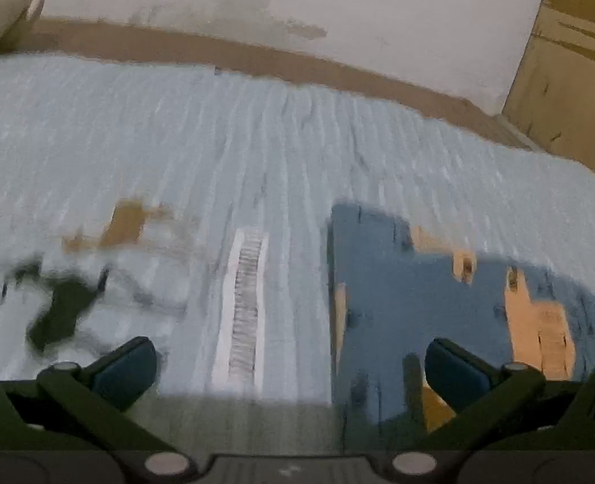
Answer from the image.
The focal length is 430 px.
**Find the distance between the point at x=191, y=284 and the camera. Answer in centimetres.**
22.4 cm.

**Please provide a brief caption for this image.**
Gripper facing a patterned light blue cloth

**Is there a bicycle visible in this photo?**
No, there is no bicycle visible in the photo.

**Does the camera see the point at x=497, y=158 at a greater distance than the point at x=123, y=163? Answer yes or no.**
Yes.

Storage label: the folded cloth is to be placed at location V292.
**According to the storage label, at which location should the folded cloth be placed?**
The folded cloth should be placed at location V292.

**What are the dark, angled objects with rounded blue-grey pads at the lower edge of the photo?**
The gripper's fingers

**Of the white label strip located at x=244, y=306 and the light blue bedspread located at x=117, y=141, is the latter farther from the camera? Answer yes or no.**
Yes.

